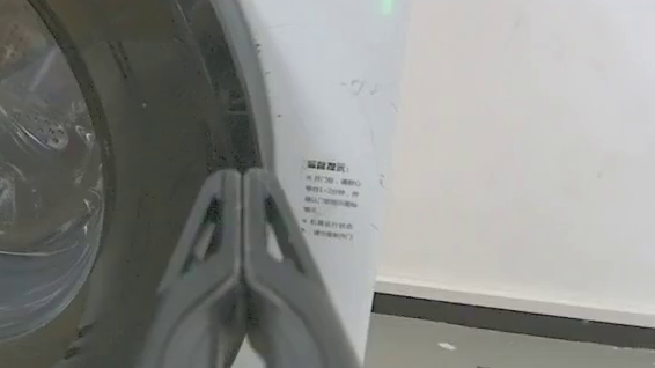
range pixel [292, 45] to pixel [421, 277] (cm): 70.8
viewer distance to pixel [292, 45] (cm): 27.5
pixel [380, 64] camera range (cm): 27.6
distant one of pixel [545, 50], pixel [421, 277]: pixel [421, 277]
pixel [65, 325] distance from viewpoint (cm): 34.7
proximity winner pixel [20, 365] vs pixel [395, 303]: pixel [20, 365]
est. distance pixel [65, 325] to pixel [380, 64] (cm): 25.4
